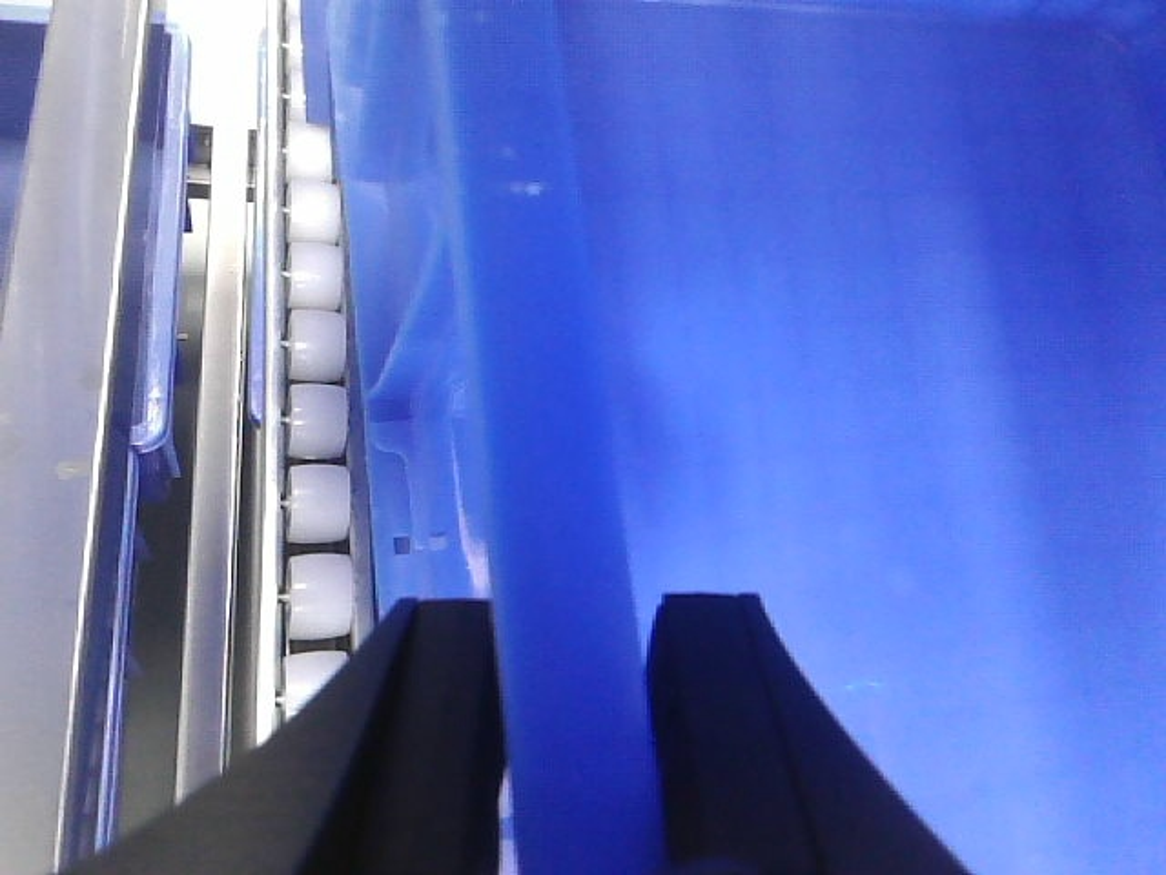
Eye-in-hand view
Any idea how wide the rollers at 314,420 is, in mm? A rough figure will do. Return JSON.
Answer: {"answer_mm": 23}
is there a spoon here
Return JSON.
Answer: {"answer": false}
